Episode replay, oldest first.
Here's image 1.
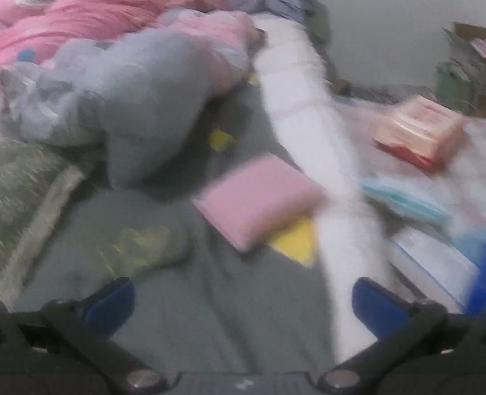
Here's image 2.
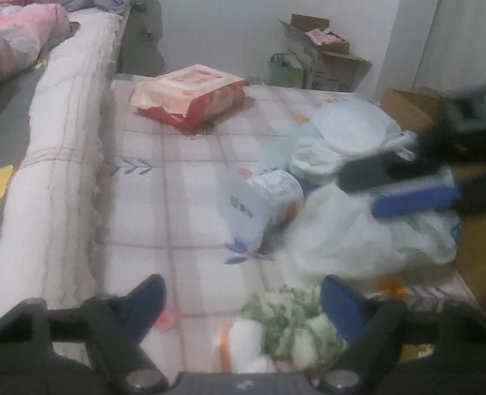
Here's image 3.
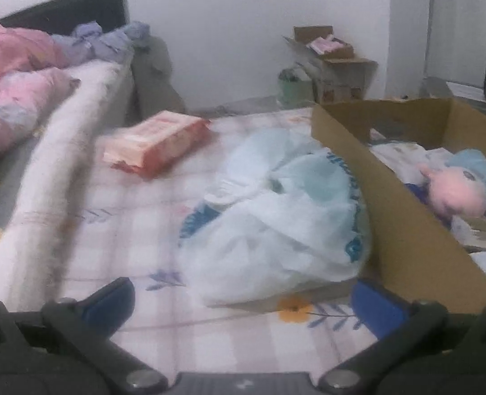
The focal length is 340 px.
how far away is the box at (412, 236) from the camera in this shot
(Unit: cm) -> 27.4 cm
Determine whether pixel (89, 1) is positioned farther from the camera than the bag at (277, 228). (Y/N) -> Y
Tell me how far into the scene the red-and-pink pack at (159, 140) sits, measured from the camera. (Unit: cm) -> 54.8 cm
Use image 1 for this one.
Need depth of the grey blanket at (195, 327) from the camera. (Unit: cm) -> 23.6 cm
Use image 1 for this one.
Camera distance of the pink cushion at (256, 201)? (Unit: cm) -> 30.8 cm
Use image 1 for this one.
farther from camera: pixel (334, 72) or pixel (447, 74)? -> pixel (334, 72)
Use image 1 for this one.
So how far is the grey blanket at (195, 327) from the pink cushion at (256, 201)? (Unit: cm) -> 12.8 cm
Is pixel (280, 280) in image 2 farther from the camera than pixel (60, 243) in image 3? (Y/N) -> N
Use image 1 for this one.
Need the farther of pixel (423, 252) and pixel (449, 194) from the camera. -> pixel (449, 194)
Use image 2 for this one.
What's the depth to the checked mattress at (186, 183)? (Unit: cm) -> 38.1 cm
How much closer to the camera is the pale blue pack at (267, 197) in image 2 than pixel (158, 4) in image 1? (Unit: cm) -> 76.0 cm
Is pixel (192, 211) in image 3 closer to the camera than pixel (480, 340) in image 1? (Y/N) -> N
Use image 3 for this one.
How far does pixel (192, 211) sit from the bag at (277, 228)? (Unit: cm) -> 19.5 cm
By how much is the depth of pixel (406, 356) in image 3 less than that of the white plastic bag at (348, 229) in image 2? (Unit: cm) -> 20.6 cm
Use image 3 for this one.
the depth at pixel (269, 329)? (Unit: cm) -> 30.9 cm
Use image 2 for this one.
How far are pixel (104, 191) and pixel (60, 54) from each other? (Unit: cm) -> 49.7 cm
